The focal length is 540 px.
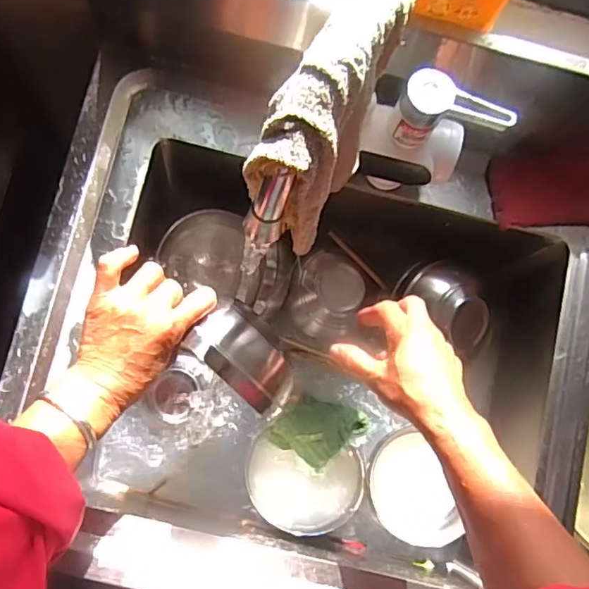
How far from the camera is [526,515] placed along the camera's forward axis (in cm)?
38.3

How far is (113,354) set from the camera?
44.8 centimetres

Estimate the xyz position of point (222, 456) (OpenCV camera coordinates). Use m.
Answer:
(-0.094, 0.213, 0.679)

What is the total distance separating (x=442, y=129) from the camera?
0.571 m

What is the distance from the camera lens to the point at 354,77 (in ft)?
1.142

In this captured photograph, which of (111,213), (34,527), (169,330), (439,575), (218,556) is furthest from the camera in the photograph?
(439,575)

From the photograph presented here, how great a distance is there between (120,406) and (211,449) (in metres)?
0.260

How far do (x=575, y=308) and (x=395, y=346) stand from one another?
0.274 meters

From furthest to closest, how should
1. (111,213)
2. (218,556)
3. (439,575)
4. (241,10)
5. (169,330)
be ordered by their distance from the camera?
(241,10), (439,575), (111,213), (218,556), (169,330)

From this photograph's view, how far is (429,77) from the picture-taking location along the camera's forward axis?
522 millimetres

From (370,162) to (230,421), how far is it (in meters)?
0.360

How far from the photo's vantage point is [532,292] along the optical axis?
710 mm

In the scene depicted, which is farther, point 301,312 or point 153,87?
point 301,312

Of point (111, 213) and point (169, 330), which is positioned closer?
point (169, 330)

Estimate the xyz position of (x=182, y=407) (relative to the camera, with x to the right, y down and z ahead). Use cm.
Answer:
(-14.9, 15.3, 69.7)

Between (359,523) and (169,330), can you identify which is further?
(359,523)

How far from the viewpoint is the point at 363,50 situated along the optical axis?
0.348m

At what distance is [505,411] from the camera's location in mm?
693

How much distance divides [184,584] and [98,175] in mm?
441

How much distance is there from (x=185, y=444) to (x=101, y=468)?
4.36 inches

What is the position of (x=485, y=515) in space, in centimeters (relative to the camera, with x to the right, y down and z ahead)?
(13.9, 16.5, 39.5)

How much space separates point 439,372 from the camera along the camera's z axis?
47.6 centimetres

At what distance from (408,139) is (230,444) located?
412 millimetres
